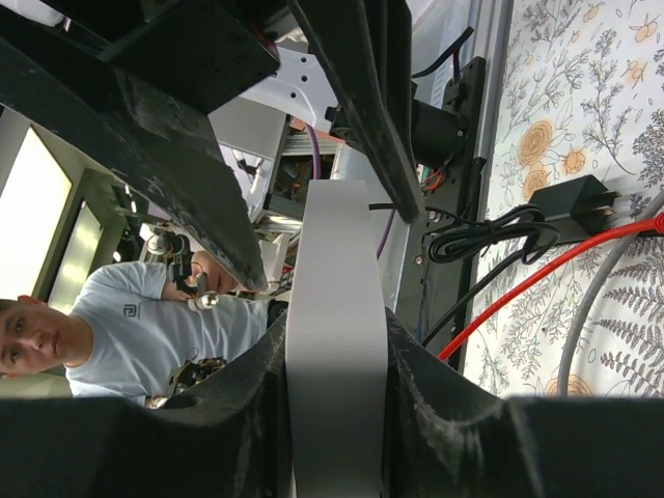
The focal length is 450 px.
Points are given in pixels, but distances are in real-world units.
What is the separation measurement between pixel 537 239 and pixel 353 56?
0.255 metres

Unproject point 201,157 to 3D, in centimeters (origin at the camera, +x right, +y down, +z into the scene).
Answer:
(-4.8, -3.4, 16.6)

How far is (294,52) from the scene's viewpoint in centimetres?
42.5

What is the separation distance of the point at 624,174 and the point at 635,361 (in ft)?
0.393

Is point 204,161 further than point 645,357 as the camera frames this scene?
No

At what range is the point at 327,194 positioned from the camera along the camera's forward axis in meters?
0.166

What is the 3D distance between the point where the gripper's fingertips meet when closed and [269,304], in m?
1.161

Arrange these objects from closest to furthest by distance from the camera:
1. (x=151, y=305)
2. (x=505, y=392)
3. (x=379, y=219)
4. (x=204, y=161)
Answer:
(x=505, y=392) → (x=204, y=161) → (x=379, y=219) → (x=151, y=305)

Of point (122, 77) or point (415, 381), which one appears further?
point (122, 77)

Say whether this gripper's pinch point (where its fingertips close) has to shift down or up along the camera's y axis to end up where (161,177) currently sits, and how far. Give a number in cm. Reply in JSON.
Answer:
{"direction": "up", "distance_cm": 4.2}

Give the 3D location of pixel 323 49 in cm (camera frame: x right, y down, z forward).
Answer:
(-0.2, -5.1, 11.6)

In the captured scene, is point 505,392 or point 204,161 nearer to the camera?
point 505,392

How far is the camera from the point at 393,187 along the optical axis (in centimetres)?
13.5

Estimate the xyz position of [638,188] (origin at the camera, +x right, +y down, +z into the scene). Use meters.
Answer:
(0.190, -0.038, 0.273)

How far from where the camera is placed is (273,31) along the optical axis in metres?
0.166

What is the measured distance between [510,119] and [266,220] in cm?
215.6

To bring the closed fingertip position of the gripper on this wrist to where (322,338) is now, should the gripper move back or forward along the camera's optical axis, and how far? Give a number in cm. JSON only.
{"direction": "back", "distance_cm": 5.3}

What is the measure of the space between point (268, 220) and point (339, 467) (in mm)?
2437

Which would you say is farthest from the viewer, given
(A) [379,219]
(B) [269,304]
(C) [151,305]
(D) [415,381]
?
(B) [269,304]

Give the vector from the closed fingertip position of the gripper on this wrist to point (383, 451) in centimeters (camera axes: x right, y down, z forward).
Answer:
(1.0, 2.6, -4.8)

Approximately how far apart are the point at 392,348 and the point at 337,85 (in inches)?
2.76

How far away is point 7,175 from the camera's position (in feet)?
12.189

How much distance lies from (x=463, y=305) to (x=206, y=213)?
1.048 feet

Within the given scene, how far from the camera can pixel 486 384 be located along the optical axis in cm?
12.1

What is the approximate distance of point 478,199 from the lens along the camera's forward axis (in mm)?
439

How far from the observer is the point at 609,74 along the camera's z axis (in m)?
0.319

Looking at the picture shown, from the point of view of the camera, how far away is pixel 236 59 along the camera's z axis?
6.40 inches
